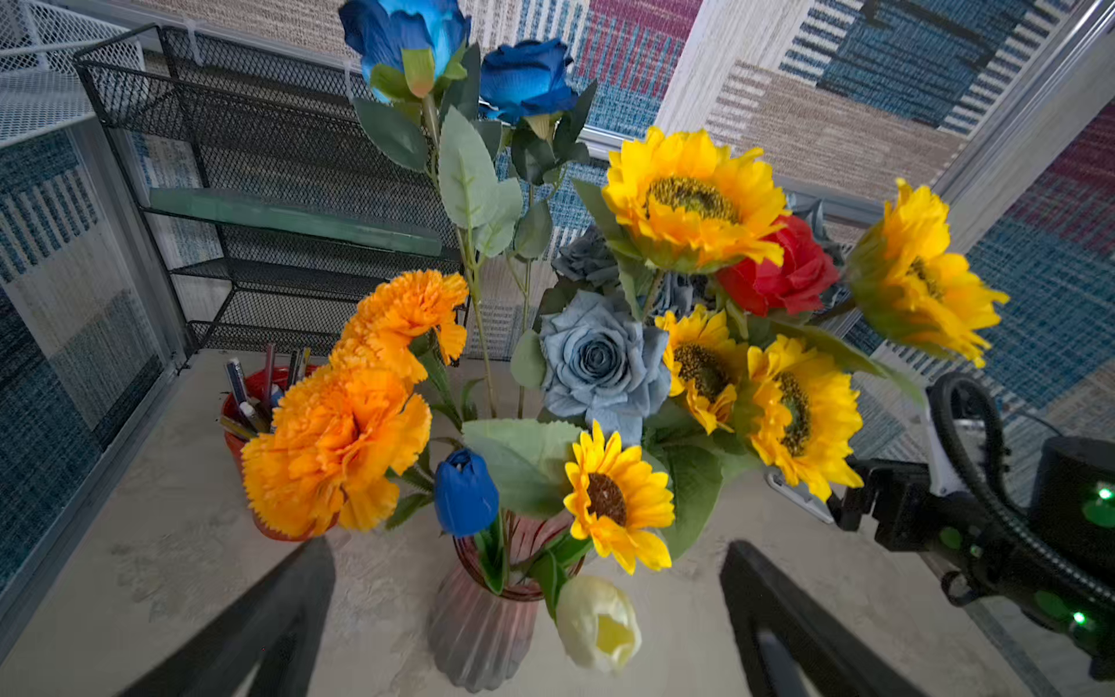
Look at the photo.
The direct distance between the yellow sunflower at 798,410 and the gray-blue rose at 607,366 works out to 12.2 centimeters.
